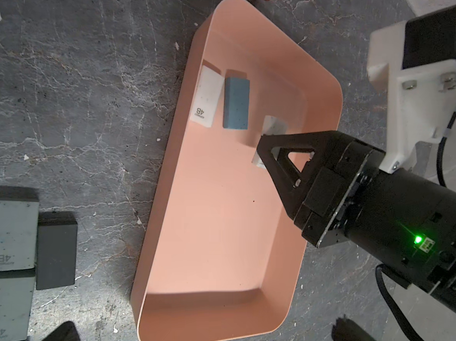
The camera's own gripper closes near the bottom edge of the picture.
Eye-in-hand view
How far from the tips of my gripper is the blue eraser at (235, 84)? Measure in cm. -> 20.5
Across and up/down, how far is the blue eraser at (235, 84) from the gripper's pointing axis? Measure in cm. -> right by 2.6, up by 6.2
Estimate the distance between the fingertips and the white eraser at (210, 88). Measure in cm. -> 18.9
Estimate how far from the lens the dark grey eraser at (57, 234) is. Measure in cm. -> 18.2
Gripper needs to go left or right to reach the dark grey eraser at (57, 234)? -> left
